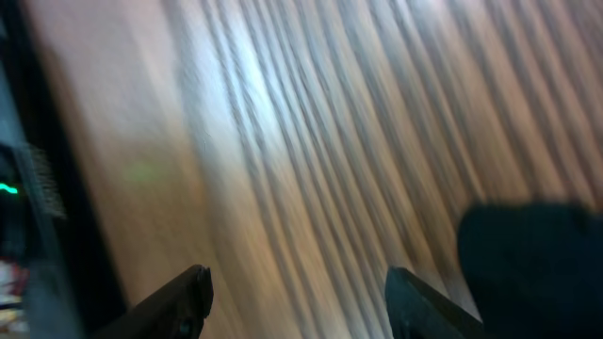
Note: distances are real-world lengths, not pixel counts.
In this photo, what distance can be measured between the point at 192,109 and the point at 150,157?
0.039 meters

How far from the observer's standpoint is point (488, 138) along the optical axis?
3.55 inches

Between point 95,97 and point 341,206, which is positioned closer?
point 341,206

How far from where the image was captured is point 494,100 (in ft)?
0.290

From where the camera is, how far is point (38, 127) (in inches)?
7.03

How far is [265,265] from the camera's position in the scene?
13.2cm

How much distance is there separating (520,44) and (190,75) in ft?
0.407

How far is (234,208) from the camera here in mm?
136

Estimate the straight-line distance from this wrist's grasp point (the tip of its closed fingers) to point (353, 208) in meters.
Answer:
0.033

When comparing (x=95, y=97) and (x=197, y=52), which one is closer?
(x=197, y=52)

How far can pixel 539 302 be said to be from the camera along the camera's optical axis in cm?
8.8

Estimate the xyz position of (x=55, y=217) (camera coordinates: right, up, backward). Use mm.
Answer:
(-134, -27, -167)

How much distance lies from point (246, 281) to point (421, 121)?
0.099 m

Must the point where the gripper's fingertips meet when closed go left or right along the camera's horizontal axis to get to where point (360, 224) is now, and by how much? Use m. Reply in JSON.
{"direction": "right", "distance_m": 0.023}

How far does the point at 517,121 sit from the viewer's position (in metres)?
0.086

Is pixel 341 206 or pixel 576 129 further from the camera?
pixel 341 206

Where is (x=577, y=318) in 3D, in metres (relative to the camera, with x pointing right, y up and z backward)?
(0.078, -0.042, -0.085)

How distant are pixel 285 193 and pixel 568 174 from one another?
89mm

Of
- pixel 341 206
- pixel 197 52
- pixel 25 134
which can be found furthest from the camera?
pixel 25 134

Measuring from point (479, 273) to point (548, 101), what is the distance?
2.13 inches

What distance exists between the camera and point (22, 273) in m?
0.160

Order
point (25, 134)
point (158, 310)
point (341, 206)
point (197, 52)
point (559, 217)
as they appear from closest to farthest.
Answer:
point (158, 310) → point (559, 217) → point (341, 206) → point (197, 52) → point (25, 134)

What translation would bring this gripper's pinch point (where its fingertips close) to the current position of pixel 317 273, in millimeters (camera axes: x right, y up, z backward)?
(7, -7, -26)

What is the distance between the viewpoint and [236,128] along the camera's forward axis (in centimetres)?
13.1

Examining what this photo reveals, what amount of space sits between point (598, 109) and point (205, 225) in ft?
0.475

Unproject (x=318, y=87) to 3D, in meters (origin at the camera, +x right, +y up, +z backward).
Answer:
(0.007, 0.030, -0.112)

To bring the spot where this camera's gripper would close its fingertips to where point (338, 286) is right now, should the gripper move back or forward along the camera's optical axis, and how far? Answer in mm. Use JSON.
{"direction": "forward", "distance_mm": 22}
